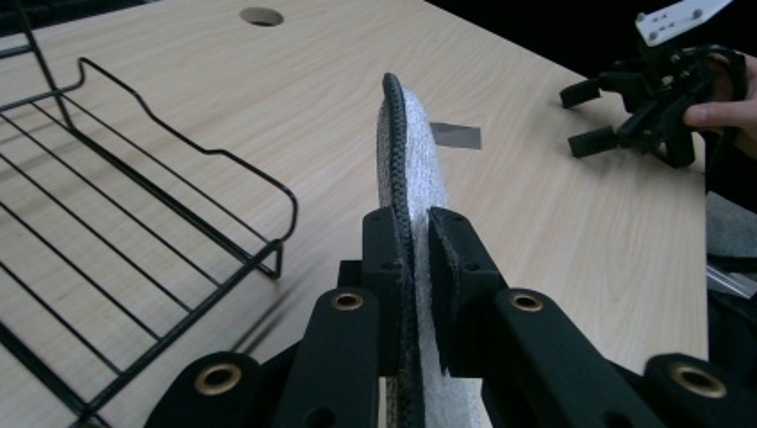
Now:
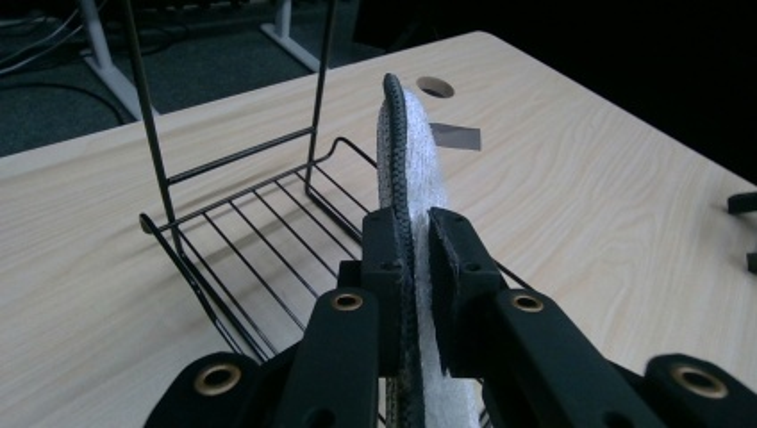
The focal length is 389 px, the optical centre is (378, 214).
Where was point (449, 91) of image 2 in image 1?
[279, 20]
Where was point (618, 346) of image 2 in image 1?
hidden
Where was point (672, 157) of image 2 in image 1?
[517, 64]
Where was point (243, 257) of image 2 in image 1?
out of view
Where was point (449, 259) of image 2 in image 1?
on the gripper
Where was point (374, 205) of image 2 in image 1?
[158, 135]
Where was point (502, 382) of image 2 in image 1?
on the gripper
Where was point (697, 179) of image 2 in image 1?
[538, 81]
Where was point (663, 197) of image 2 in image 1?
[499, 99]
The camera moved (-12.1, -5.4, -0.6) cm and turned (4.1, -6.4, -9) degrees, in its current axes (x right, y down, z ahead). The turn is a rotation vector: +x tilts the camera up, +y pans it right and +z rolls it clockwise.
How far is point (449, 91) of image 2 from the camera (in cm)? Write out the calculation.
Match in image 1: (279, 20)
Lens distortion: small
With the camera's turn undone = (279, 20) rotated by (-4.1, 6.4, 9) degrees = (354, 48)
Shift in x = 354 - 449 = -95 px
Pixels from centre = 354 - 378 = -24 px
Depth = (focal length * move right - pixels from centre * move ahead) / shift = (389 * (-12.1) - (-24) * (-0.6)) / (-95) = (-4706.9 - 14.4) / (-95) = -4721.3 / (-95) = 49.7 cm
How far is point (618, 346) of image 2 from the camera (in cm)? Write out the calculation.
Match in image 1: hidden, so can't triangulate
Depth by eye ~ 28.5 cm
